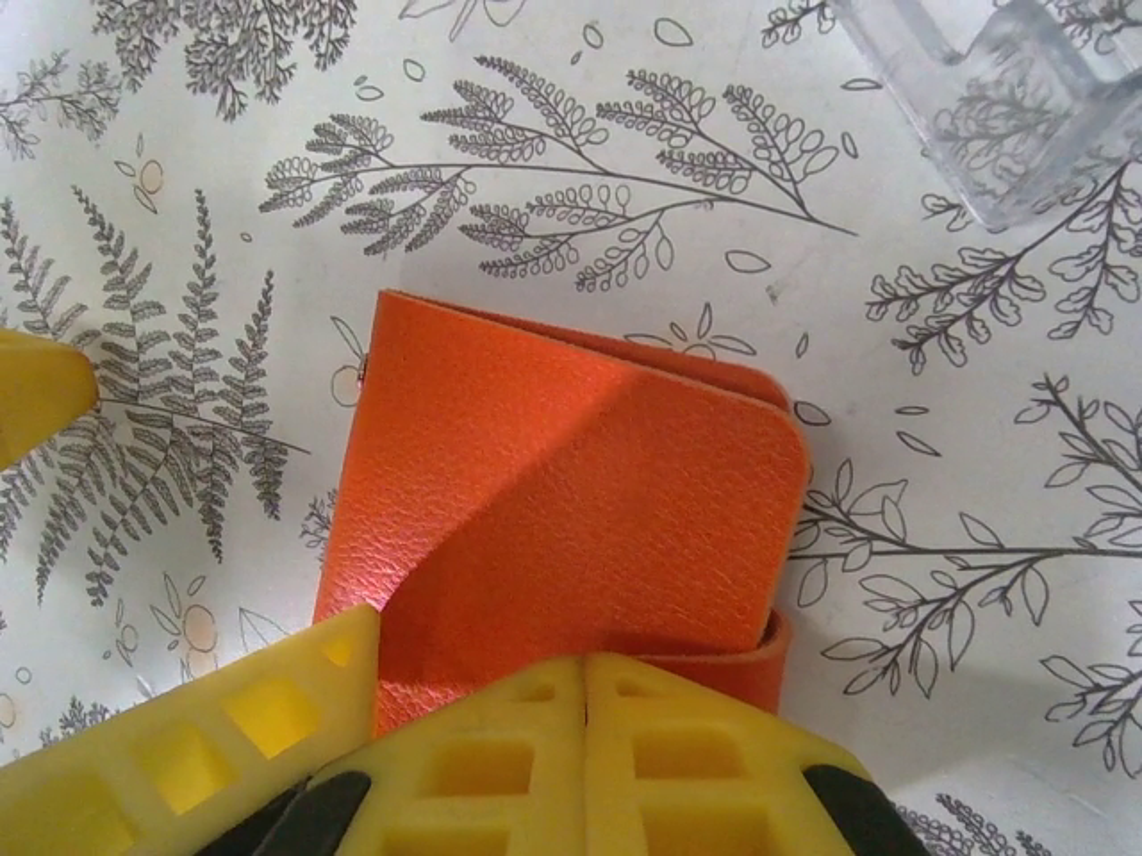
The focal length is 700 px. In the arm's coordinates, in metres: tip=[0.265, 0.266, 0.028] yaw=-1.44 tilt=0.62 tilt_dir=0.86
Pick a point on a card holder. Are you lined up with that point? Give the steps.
Card holder: at (571, 502)
Going straight down, the gripper lands at: (631, 655)
Gap right in the picture: about -0.003 m
Gap up in the picture: about 0.026 m
Picture right, in the arm's axes = (cos(yaw), sin(yaw)) = (cos(-1.44), sin(-1.44)) = (0.130, -0.991)
Picture up, in the arm's axes = (-sin(yaw), cos(yaw)) = (0.991, 0.130)
Move = gap right * picture right + gap up * picture up = -0.003 * (0.130, -0.991) + 0.026 * (0.991, 0.130) = (0.025, 0.006) m
Target = tip + move = (0.265, 0.266) + (0.025, 0.006) = (0.290, 0.272) m
Distance to move = sqrt(0.025^2 + 0.006^2) = 0.026 m
Lined up (within 0.02 m)? 0.026 >= 0.02, so no
